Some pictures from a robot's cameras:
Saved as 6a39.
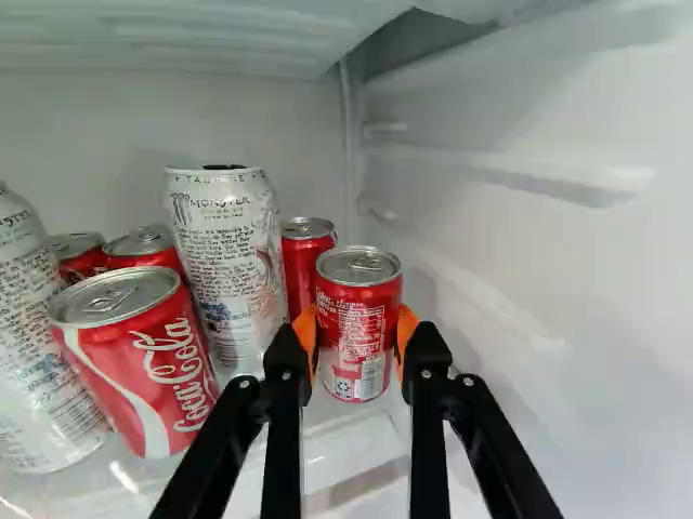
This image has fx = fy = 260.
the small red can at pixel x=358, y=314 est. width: 5.0 centimetres
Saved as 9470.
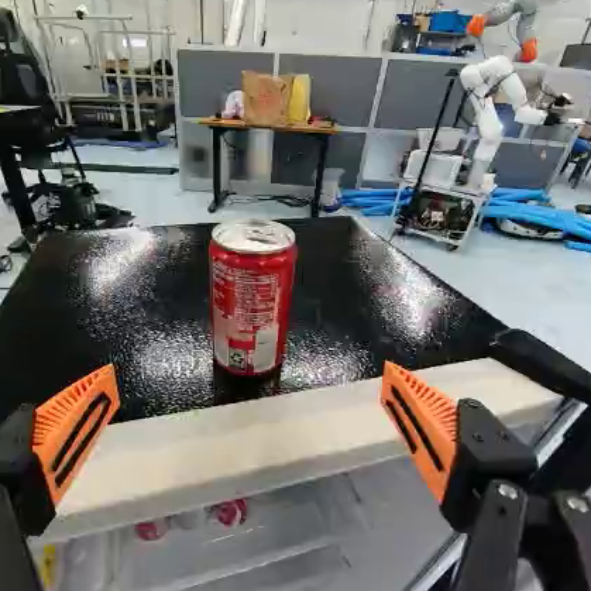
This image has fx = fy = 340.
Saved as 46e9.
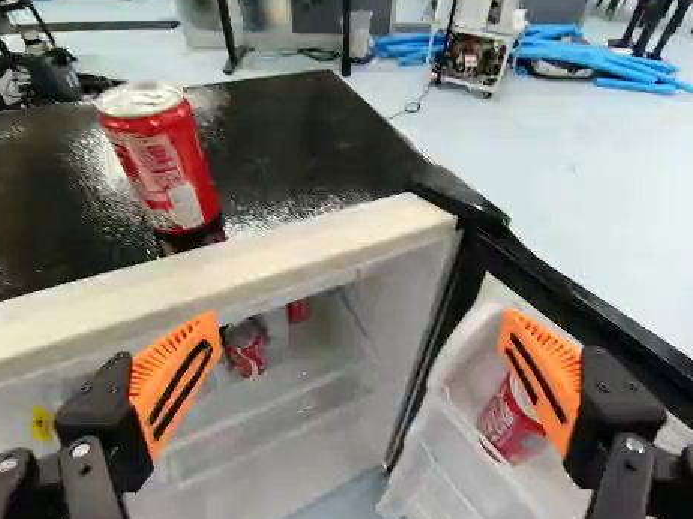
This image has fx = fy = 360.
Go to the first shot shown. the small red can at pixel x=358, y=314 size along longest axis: 10.9 centimetres
